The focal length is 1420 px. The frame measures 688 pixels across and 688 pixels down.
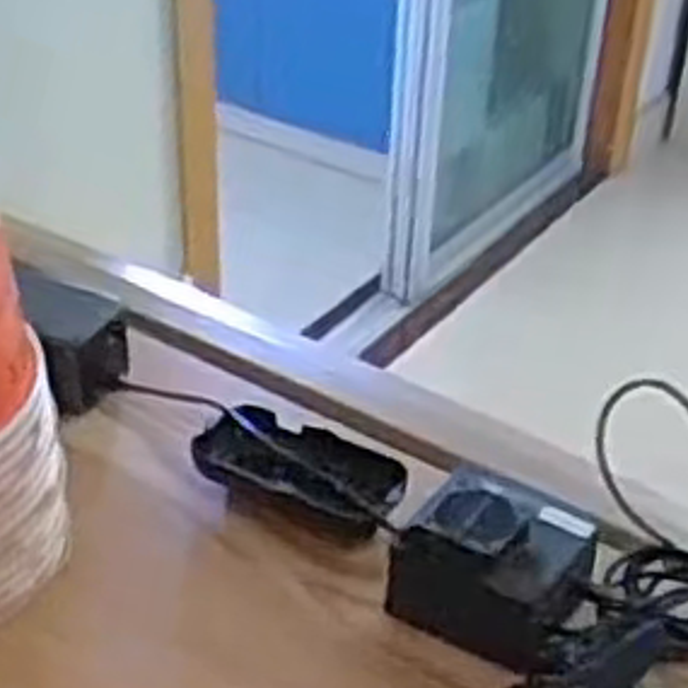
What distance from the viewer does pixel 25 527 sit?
0.633 m

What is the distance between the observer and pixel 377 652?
641mm

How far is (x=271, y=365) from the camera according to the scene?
0.831 metres

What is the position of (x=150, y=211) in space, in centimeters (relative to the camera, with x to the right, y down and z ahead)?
(-22.4, -15.1, 168.6)

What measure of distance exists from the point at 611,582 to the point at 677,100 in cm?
211.8

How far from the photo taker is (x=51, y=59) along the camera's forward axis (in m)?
1.693

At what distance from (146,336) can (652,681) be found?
0.352 m

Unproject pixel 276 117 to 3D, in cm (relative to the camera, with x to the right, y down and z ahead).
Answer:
(-11.7, -38.8, 253.4)

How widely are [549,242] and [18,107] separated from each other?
3.723 ft

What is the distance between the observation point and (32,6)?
5.485 ft

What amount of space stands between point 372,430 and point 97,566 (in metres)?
0.177

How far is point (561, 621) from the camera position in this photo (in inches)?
24.88

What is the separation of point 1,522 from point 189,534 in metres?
0.112

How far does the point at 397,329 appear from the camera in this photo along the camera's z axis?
7.273 ft

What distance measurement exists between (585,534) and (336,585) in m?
0.120

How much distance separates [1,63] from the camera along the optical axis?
1659 millimetres

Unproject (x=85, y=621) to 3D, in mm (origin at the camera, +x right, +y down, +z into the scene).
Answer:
(-118, 127, 642)

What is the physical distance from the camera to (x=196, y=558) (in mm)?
681
